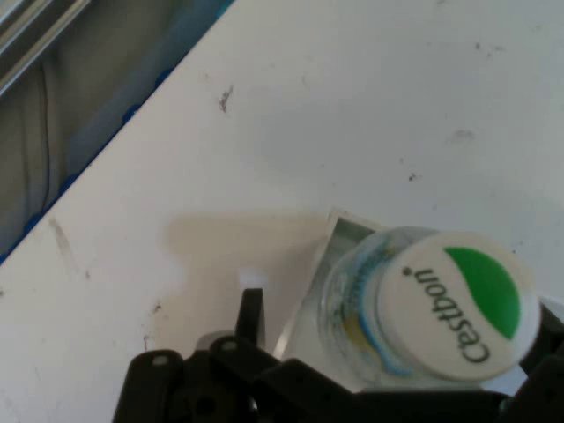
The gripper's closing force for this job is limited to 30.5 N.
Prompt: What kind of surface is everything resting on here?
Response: A scuffed white flat surface

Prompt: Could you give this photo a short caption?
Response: A robot gripper reaches toward a clear bottle seen from above.

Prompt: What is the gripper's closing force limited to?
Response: The closing force is limited to 30.5 N.

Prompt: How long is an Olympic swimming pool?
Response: 50 metres

Prompt: Tell me the distance from the viewpoint to the point near (307, 292). No need to be exact. Spell it out.
Response: thirty centimetres

Prompt: How far are the point near (307, 292) and point (438, 39) from each other? No need to be exact. Spell it out.
Response: eighteen centimetres

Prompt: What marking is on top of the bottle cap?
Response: A green leaf-like shape and the word "Cestbon"

Prompt: From where the camera is, is point (56, 321) the more distant one compared to point (54, 199)?
Response: no

